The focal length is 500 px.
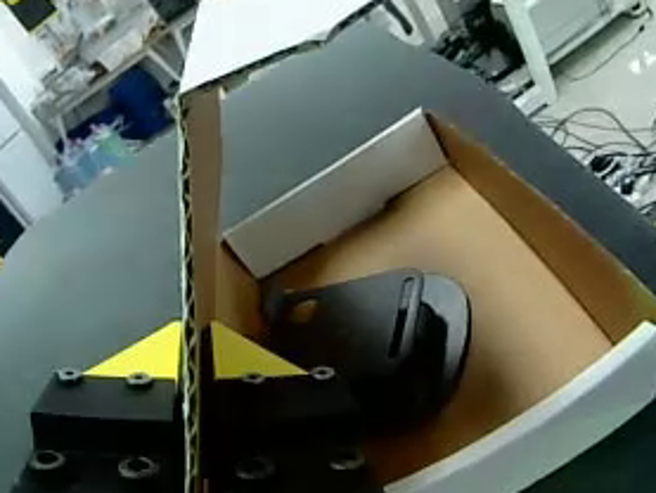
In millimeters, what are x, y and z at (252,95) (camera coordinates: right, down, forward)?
(-97, -198, 633)

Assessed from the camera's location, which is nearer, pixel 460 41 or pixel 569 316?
pixel 569 316

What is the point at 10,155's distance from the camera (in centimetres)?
363.3

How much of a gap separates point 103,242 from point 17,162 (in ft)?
13.39

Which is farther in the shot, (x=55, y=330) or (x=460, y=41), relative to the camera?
(x=460, y=41)

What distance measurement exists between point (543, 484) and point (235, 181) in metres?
0.37

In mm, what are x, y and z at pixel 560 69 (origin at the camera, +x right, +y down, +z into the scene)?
(899, -587, 1648)

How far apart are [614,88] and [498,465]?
1.68 meters

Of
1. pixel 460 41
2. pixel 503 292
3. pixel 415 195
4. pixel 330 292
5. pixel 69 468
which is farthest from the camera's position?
pixel 460 41

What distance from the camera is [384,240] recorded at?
10.42 inches

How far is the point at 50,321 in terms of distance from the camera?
0.41m

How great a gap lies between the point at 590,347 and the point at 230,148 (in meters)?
0.43

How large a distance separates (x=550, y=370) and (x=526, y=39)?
5.092 feet

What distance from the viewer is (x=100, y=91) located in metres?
4.11

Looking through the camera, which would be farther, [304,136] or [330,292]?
[304,136]

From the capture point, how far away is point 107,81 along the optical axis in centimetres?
397.4

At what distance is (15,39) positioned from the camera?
4129mm

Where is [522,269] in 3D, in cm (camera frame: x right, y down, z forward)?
(8.2, 1.2, 20.1)

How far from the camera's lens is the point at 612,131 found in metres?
1.30

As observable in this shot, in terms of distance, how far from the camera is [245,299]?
248mm

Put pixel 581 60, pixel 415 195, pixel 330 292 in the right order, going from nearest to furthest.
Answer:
1. pixel 330 292
2. pixel 415 195
3. pixel 581 60

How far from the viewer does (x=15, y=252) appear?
0.69 meters

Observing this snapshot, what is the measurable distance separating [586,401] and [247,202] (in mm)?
321
